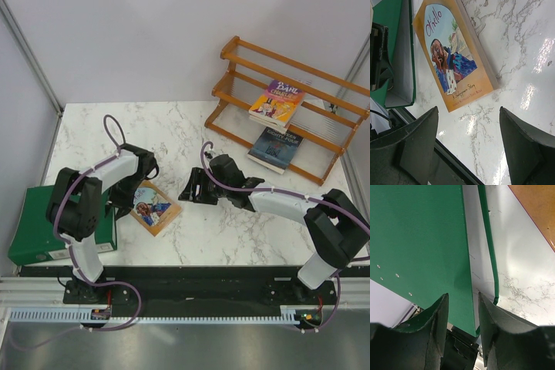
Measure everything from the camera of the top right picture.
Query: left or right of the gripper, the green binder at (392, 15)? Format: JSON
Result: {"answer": "left"}
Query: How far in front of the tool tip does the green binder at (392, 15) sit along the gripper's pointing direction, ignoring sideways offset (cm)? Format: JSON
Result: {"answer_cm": 24.1}
